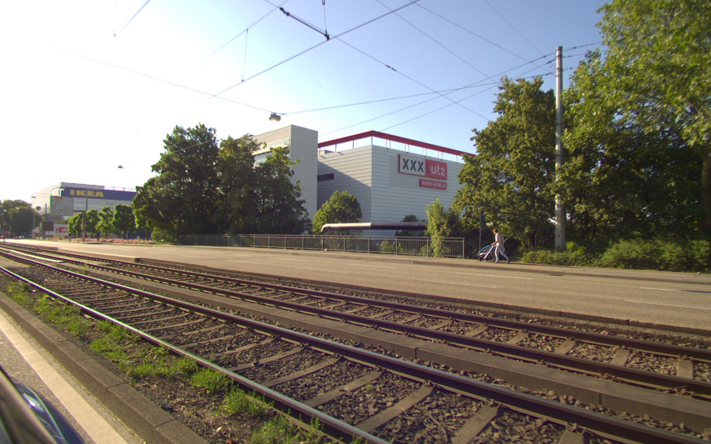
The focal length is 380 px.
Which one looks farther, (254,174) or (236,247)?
(254,174)

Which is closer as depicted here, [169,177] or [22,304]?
[22,304]

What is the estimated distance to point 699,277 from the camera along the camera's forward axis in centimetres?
1524

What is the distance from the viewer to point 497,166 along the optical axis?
81.2ft

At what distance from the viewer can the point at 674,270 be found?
1619cm

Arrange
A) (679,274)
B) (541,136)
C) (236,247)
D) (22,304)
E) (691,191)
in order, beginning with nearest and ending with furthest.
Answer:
(22,304), (679,274), (691,191), (541,136), (236,247)

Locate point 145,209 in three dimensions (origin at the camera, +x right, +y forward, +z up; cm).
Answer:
(-2707, 4928, 161)

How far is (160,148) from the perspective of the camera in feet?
170

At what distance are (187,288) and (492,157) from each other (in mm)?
19735

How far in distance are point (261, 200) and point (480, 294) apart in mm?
37517

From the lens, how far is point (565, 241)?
20.4 m

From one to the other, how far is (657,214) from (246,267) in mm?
21618

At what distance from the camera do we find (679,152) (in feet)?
75.6

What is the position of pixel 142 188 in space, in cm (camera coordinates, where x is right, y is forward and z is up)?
(-2905, 5218, 445)

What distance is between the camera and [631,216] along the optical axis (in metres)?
19.5

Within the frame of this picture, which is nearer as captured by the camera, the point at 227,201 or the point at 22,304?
the point at 22,304

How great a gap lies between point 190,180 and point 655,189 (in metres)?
47.4

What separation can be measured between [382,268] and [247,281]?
809cm

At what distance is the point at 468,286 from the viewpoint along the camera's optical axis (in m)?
12.0

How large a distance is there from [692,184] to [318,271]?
17272 millimetres

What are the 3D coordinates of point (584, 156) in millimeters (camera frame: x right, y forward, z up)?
(11695, 19771, 3267)

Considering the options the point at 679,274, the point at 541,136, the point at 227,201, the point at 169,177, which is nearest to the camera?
the point at 679,274

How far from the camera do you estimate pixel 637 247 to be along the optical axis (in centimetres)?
1754
